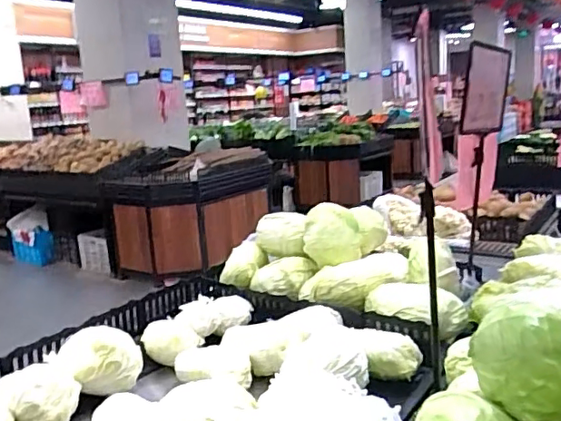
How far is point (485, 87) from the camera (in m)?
1.424
